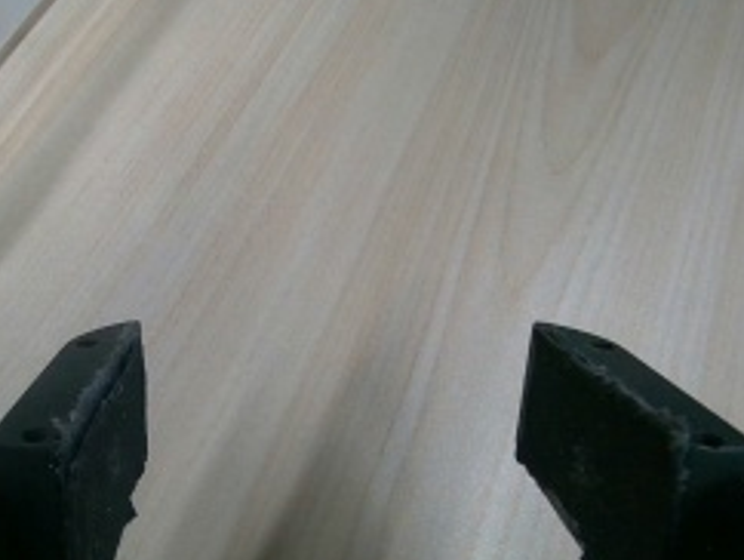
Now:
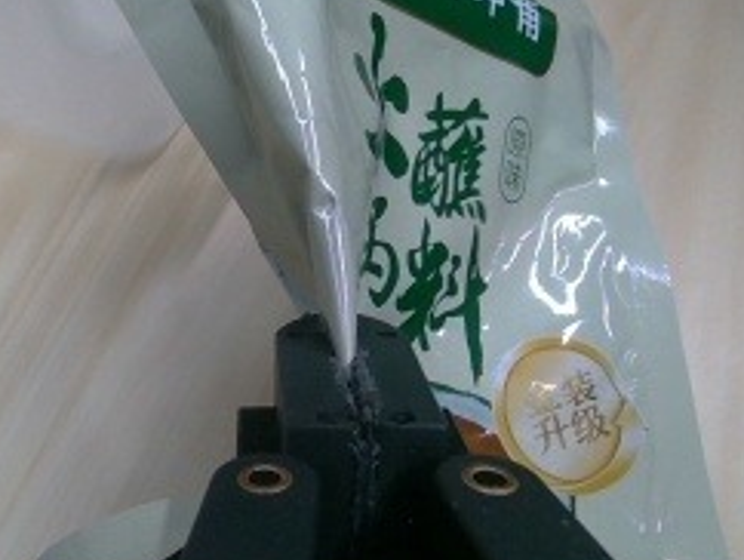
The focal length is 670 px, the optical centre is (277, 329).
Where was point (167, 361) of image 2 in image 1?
out of view
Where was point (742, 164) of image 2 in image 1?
[713, 298]
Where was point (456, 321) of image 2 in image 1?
out of view
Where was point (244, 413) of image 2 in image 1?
on the gripper
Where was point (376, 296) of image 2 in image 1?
out of view
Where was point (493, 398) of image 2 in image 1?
out of view
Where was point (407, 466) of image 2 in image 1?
on the gripper
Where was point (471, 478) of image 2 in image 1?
on the gripper
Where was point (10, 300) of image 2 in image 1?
out of view
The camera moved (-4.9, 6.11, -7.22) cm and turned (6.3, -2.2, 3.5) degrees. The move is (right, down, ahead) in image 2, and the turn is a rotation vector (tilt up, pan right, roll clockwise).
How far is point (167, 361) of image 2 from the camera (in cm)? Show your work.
Same point in image 1: out of view, so can't triangulate
Depth by eye ≈ 18.6 cm
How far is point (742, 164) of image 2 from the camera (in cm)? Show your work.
Same point in image 1: (713, 298)
Lens distortion: small
With the camera's turn undone = (713, 298) rotated by (-6.3, 2.2, -3.5) degrees = (749, 344)
Disparity in y = 344 - 164 = 180 px
Pixels from centre = 344 - 329 = 15 px
Depth = (focal length × move down - pixels from centre × move ahead) / disparity = (670 × 6.11 - 15 × (-7.22)) / 180 = (4093.7 - (-108.3)) / 180 = 4202 / 180 = 23.3 cm
